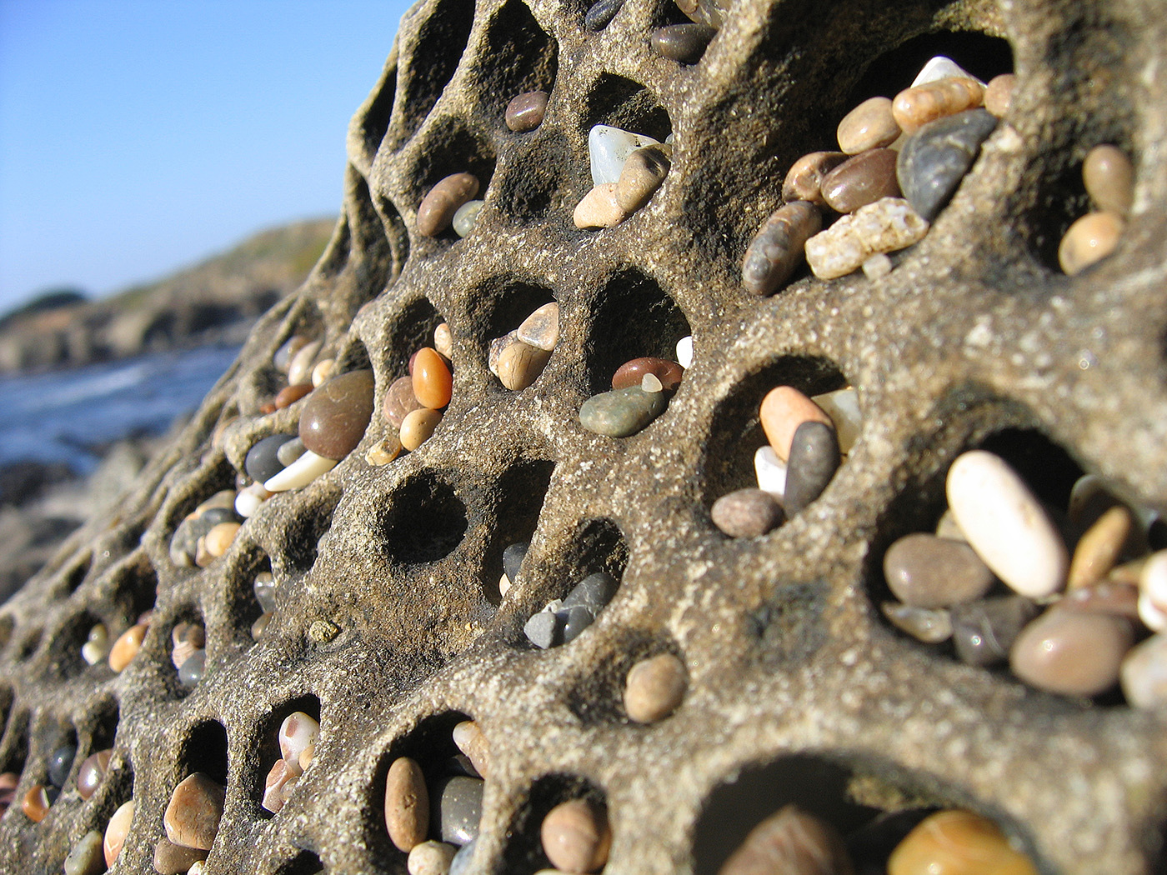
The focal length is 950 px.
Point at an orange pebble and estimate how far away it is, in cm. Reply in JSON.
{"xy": [788, 417], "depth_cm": 18.9}
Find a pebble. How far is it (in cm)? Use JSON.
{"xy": [1006, 524], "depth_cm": 15.8}
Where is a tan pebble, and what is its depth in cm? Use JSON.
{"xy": [406, 804], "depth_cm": 20.1}
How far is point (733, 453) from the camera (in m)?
0.20
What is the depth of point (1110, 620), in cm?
14.4
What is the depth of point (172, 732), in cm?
25.0
